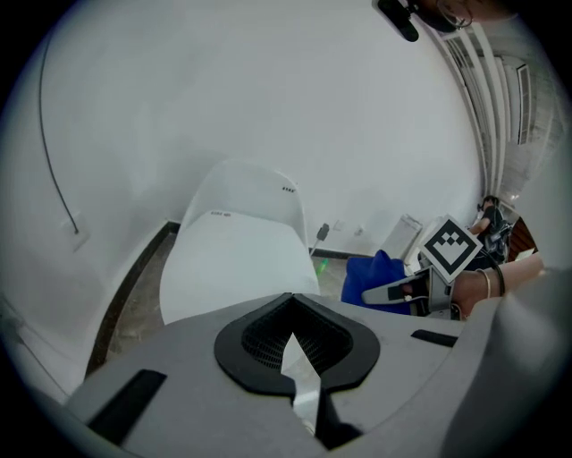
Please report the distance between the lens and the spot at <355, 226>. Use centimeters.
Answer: 110.7 centimeters
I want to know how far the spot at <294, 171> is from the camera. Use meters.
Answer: 0.769 meters
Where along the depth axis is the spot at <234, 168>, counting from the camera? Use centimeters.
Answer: 43.0 centimeters
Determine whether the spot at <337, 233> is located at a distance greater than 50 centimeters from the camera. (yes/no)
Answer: Yes
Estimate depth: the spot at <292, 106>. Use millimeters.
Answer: 565 millimeters
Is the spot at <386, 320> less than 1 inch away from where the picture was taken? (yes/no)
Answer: No
